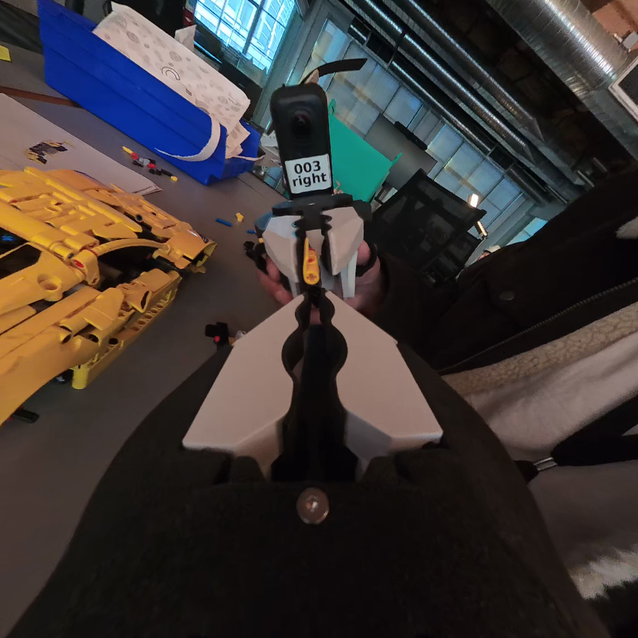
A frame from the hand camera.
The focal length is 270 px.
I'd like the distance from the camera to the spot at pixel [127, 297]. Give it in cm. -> about 16.6 cm
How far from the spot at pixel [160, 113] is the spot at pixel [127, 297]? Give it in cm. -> about 41.9 cm
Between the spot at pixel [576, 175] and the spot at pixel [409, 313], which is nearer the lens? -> the spot at pixel [409, 313]
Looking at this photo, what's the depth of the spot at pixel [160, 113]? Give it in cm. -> about 41.8 cm
